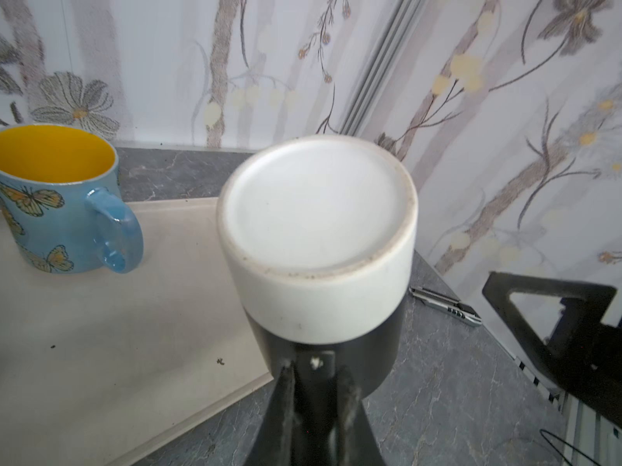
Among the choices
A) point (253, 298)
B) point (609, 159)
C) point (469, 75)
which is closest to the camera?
point (253, 298)

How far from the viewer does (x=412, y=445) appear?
0.981ft

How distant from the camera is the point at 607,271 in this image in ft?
1.414

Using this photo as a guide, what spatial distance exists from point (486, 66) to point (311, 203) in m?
0.628

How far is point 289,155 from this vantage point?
9.9 centimetres

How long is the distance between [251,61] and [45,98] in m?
0.324

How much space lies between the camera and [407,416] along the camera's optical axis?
0.319 m

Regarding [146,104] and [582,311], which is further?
[146,104]

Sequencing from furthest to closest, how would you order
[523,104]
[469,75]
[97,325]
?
[469,75], [523,104], [97,325]

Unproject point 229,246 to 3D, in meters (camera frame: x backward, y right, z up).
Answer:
(-0.076, -0.023, -0.004)

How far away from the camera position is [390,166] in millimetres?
92

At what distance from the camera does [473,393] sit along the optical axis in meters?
0.384

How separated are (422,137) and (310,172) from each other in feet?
2.048

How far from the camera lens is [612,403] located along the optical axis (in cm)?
13.8

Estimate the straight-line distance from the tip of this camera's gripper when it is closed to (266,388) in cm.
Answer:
21.7

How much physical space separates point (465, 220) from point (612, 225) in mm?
223

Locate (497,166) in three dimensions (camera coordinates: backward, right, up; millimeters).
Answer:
(-521, 381, 126)

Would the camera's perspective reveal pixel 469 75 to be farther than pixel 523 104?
Yes

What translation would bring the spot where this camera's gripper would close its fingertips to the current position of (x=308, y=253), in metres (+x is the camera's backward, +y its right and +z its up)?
(0.021, -0.002, 0.045)

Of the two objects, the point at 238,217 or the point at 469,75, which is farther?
the point at 469,75

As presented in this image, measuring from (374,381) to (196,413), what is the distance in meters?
0.210

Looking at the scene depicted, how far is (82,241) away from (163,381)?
14.4cm

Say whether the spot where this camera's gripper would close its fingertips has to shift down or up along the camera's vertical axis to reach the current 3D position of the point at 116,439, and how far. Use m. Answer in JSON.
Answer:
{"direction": "down", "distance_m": 0.101}

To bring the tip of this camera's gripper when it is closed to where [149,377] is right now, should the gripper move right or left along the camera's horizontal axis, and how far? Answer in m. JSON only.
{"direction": "left", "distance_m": 0.150}

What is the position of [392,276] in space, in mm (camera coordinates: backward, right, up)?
(-76, 24, -12)

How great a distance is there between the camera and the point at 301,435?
6.6cm

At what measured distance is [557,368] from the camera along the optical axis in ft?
0.513
